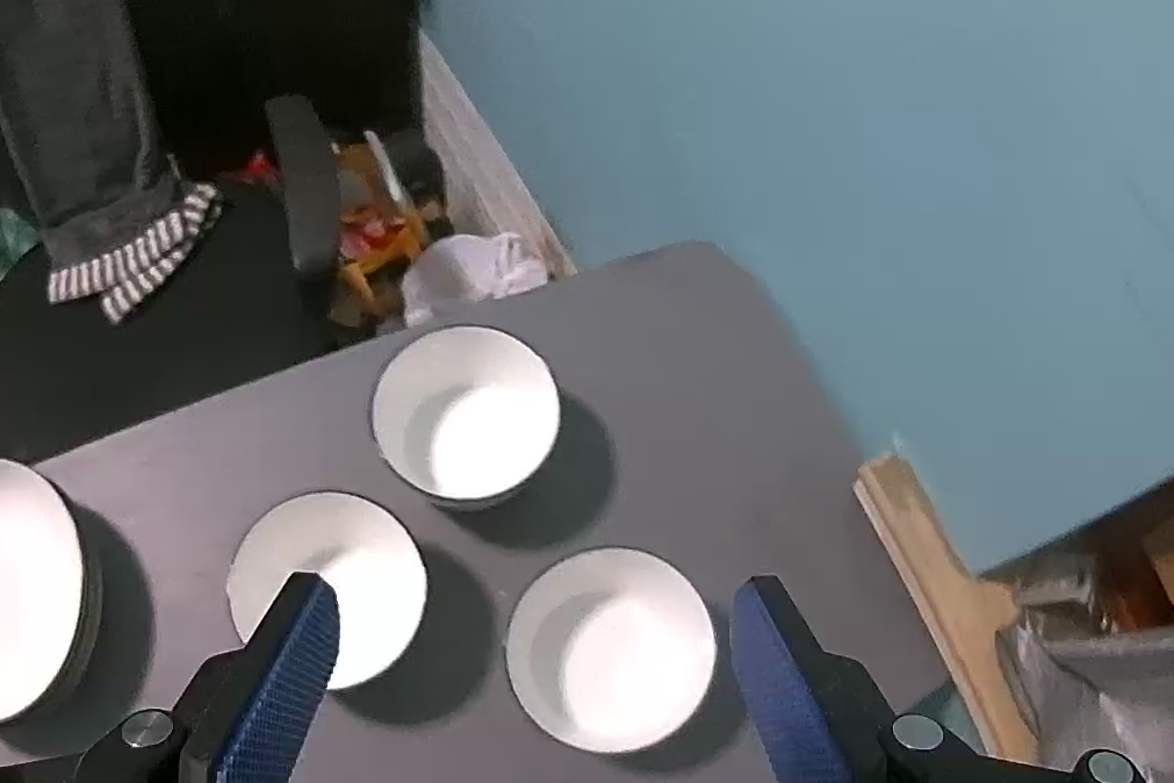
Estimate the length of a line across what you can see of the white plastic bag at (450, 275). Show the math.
Physical size ≈ 18.2 cm
Opposite edges: (402, 291), (530, 251)
Apparent size = sqrt((530 - 402)^2 + (291 - 251)^2) = 134 px
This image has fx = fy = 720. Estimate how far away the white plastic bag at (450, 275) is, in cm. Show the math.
Distance from the camera = focal length * physical size / apparent size = 720 * 18.2 / 134 = 97.8 cm
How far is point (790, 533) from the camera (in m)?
0.442
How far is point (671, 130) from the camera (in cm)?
54.9
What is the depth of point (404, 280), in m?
0.941
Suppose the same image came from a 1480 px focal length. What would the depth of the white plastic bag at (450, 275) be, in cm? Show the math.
Distance from the camera = focal length * physical size / apparent size = 1480 * 18.2 / 134 = 201.0 cm
